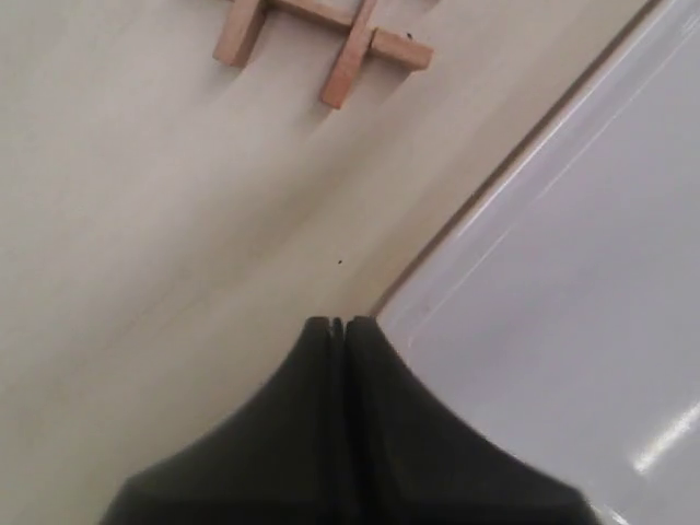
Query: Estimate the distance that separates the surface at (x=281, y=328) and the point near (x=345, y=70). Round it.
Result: 9 cm
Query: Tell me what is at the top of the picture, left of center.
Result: It is a group of reddish-brown wooden pieces, some of them crossing.
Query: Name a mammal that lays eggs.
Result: The platypus
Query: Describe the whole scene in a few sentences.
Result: A dark gripper reaches in from the bottom of the view over a pale, cream-colored surface. Several reddish-brown wooden pieces, some of them crossing, sit at the top edge. A large, smooth, whitish object with a raised rim fills much of the right side.
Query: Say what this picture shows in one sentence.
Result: A dark gripper points over a pale surface with crossed wooden pieces at the top and a large whitish, rimmed object on the right.
